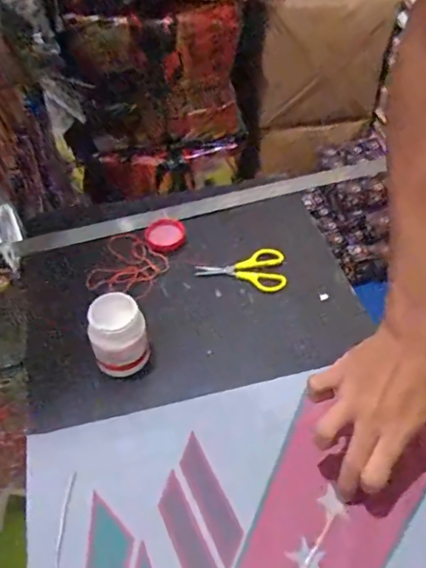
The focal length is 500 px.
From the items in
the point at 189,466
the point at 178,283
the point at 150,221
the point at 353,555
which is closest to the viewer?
the point at 353,555

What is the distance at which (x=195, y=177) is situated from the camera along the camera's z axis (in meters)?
1.455

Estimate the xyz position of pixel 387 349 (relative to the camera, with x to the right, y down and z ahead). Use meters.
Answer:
(0.154, 0.057, 0.445)

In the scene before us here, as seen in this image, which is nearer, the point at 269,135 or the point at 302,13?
the point at 302,13

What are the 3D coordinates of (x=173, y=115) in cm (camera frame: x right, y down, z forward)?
(-10.1, -43.2, 128.3)

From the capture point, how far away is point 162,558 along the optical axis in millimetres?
450

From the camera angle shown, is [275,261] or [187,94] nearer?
[275,261]

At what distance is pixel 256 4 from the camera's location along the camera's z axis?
1.138 m

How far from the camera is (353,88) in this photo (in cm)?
150.4

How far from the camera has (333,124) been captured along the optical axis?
155.9 centimetres

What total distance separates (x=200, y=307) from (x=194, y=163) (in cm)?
88.5

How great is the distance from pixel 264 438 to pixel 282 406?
3.7 cm

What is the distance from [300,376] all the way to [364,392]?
4.33 inches

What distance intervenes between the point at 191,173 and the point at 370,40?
634 mm

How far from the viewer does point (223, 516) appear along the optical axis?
474 mm

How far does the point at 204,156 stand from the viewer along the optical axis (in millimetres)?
1419

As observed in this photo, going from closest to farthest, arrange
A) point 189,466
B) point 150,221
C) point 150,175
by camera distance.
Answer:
point 189,466
point 150,221
point 150,175

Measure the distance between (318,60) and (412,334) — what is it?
3.825ft

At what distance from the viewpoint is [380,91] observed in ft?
4.979

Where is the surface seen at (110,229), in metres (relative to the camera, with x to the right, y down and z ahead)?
(-0.143, -0.075, 0.696)

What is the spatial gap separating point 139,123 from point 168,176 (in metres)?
0.200

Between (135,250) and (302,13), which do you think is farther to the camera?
(302,13)

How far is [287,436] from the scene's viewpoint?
20.30 inches
